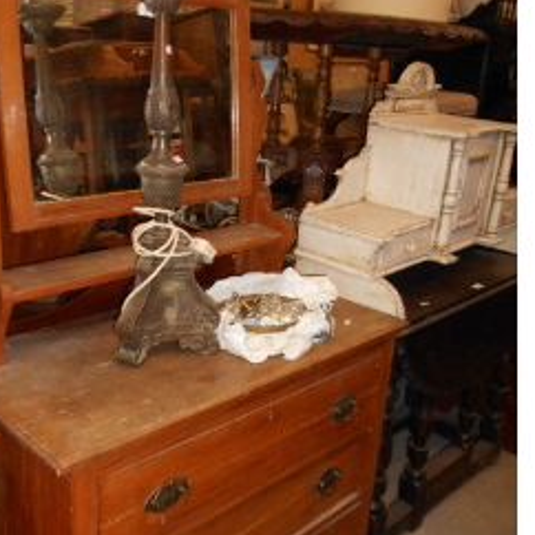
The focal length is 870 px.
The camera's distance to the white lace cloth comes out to 1.65 meters.
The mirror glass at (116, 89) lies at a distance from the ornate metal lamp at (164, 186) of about 0.25 meters.
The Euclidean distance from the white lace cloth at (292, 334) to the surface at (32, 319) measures 0.52 meters.
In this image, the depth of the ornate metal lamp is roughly 1.51 meters.
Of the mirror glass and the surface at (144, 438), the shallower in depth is the surface at (144, 438).
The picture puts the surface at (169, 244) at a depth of 1.51 meters.
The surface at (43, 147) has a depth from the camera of 1.54 meters.
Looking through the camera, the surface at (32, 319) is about 1.74 meters away.
